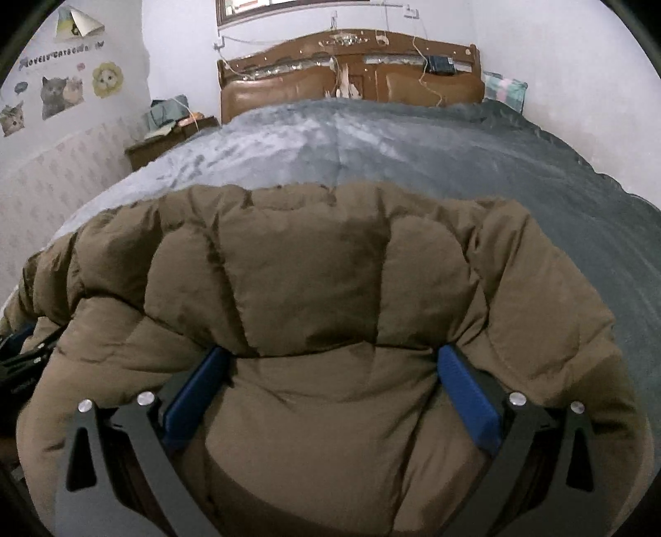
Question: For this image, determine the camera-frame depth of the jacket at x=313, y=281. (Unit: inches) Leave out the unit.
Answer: 4.1

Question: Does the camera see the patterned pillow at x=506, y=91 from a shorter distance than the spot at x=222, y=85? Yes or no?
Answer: yes

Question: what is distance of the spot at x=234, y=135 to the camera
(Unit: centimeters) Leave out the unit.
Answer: 87.3

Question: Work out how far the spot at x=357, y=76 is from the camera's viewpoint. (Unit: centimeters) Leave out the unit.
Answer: 123.7

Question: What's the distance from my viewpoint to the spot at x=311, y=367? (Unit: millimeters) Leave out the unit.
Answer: 102

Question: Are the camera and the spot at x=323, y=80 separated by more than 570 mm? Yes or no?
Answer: yes

